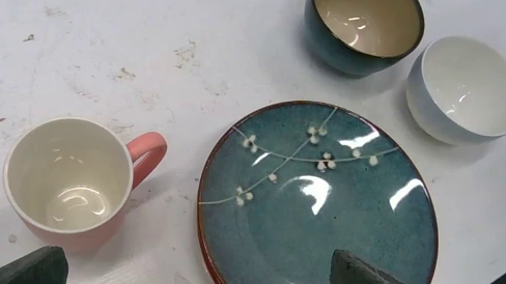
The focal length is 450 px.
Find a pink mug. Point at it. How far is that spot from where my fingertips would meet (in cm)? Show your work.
Where the fingertips would meet: at (196, 256), depth ~ 14.9 cm
Pink mug: at (73, 171), depth ~ 34.9 cm
Ahead = object depth - fingertip depth = 34.9 - 14.9 = 20.0 cm
Right of the fingertips ~ -10.3 cm
Down from the fingertips ~ -4.3 cm
Distance = sqrt(ahead**2 + right**2 + down**2) = sqrt(20.0**2 + (-10.3)**2 + (-4.3)**2) = 22.9 cm
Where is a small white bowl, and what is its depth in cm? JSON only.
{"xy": [462, 85], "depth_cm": 49.3}
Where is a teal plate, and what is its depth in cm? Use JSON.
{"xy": [313, 190], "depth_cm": 39.9}
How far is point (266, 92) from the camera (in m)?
0.467
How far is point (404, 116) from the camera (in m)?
0.497
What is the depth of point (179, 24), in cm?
47.1
